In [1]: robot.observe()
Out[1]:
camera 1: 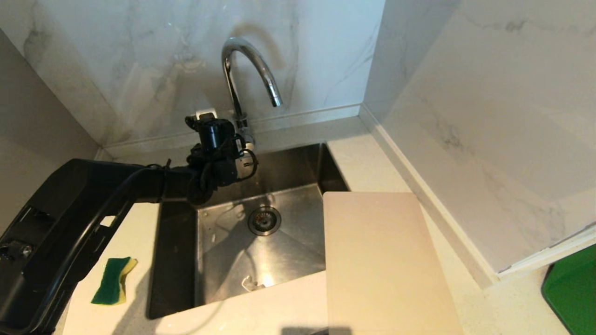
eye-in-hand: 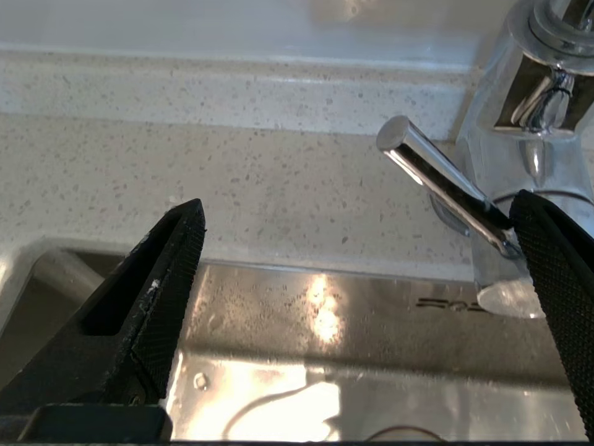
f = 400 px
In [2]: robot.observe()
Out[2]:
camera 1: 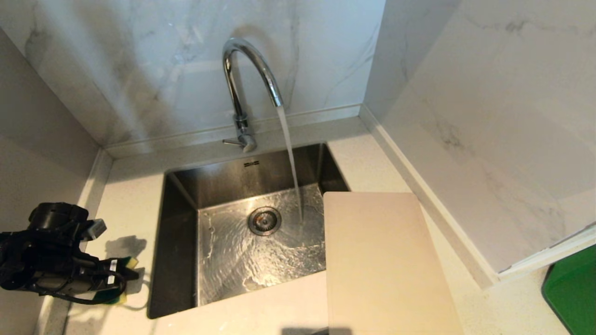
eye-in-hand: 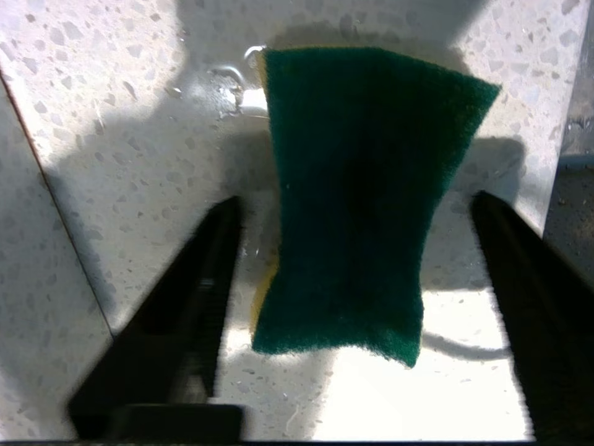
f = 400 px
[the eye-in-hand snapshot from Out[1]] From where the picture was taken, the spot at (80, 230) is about 25 cm away.
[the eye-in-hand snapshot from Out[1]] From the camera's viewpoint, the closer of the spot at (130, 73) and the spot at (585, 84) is the spot at (585, 84).
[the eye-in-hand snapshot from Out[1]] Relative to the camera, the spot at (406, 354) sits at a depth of 33 cm.
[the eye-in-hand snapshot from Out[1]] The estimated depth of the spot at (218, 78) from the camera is 24 cm.
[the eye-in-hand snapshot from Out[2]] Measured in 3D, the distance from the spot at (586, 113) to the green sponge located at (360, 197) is 29 cm.
